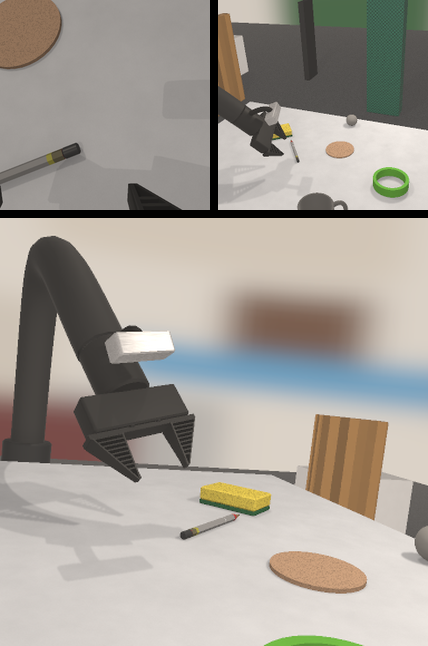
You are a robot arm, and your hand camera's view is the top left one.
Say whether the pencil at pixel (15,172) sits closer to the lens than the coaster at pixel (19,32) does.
yes
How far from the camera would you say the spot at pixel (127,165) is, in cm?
17.4 cm
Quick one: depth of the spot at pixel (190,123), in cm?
17.9 cm
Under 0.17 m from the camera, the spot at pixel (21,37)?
no
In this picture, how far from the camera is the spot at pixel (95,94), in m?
0.199 m
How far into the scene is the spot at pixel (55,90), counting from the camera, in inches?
8.1 in
